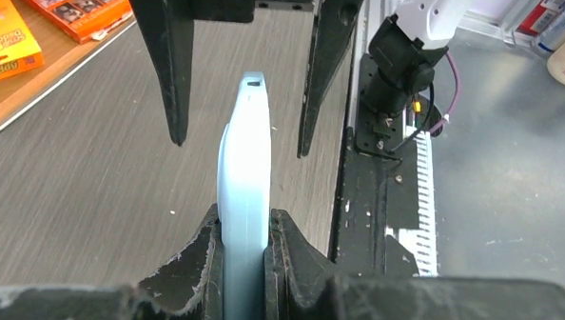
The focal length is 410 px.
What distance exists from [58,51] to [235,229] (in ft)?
1.85

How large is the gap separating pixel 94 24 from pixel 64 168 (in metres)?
0.22

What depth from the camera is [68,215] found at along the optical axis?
1.471 feet

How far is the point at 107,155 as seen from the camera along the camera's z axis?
1.634ft

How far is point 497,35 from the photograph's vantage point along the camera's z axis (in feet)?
2.67

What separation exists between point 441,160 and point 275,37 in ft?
1.07

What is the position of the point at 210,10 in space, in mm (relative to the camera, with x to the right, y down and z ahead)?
(-41, -86, 234)

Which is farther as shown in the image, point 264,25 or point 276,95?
point 264,25

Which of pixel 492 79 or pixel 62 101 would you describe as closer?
pixel 62 101

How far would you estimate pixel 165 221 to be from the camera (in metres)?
0.47

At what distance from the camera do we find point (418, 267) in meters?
0.51

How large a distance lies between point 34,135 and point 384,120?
474 mm

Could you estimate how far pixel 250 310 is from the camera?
106 mm

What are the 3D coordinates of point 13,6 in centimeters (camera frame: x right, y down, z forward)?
(-39.2, -22.4, 57.5)

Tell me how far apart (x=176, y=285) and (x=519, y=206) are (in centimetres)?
63.0

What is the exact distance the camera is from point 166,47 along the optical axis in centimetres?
19.5

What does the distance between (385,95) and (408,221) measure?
178mm

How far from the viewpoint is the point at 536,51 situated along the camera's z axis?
2.661 feet

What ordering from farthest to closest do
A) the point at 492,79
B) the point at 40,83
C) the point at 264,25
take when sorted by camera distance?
the point at 492,79, the point at 264,25, the point at 40,83

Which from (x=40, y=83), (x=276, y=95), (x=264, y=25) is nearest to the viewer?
(x=40, y=83)

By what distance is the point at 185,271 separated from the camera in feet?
0.28

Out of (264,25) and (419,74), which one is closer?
(419,74)

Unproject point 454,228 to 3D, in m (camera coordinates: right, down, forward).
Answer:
(0.225, 0.089, 0.552)
